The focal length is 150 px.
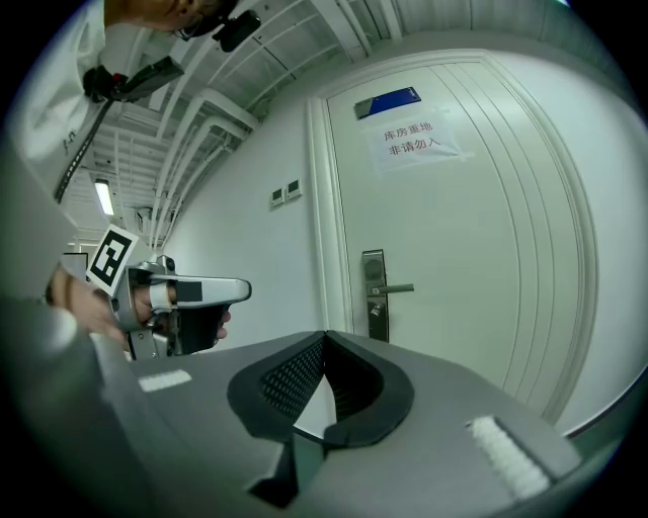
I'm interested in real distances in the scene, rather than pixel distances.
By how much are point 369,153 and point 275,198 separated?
49.3 centimetres

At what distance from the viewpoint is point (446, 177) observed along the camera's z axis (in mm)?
379

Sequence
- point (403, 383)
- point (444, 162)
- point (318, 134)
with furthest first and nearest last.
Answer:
point (318, 134) → point (444, 162) → point (403, 383)

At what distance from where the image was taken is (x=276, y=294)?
0.731 meters

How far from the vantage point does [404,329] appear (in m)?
0.445

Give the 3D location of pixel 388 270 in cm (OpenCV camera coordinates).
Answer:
(20.6, 4.6, 48.1)

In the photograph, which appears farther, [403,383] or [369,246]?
[369,246]

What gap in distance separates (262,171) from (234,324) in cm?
106.1

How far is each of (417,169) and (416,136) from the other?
0.143m

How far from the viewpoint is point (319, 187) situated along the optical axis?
592 millimetres

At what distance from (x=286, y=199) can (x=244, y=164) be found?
0.636 meters

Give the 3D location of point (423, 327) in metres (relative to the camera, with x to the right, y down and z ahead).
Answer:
(0.313, 0.226, 0.414)

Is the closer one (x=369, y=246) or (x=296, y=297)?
(x=369, y=246)

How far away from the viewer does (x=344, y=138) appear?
560 millimetres

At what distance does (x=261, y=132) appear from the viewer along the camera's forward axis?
2.905 feet

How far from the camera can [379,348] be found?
78 millimetres

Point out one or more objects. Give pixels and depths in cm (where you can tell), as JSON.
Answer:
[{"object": "paper notice", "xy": [413, 139], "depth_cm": 42.1}, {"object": "blue sign", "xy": [387, 102]}, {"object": "lock plate", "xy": [373, 298], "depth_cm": 49.4}]

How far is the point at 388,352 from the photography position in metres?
0.073
